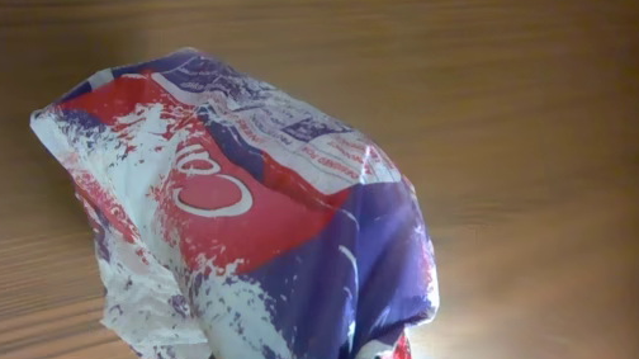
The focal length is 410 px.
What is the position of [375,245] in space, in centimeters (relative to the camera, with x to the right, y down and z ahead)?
(1.2, 1.4, 8.9)

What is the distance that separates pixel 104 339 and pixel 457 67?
0.934ft

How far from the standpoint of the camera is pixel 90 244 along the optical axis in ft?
0.682

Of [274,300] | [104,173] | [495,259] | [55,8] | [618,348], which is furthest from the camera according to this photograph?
[618,348]

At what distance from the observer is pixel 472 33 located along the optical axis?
298 mm

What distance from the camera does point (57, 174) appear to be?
19.6 cm

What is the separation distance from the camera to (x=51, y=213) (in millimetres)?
197

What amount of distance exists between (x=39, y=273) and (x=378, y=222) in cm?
19.4

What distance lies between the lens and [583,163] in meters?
0.380

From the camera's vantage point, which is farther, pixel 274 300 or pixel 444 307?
pixel 444 307

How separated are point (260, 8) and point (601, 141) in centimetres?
33.3

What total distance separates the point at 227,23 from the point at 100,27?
0.064 meters

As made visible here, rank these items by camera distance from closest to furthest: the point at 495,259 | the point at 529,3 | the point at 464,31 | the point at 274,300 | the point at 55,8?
the point at 274,300, the point at 55,8, the point at 464,31, the point at 529,3, the point at 495,259

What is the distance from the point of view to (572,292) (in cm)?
40.8

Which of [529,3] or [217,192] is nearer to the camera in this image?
[217,192]

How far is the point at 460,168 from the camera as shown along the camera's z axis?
0.316m

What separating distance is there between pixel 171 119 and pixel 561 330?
1.433ft

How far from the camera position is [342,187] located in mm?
92

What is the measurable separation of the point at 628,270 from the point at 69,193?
0.513 m

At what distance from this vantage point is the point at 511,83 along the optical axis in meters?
0.324

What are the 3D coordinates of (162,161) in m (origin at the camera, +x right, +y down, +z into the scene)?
(-0.039, -0.004, 0.099)

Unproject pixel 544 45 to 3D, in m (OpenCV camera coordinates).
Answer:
(0.175, -0.105, 0.333)

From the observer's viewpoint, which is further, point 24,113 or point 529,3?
point 529,3
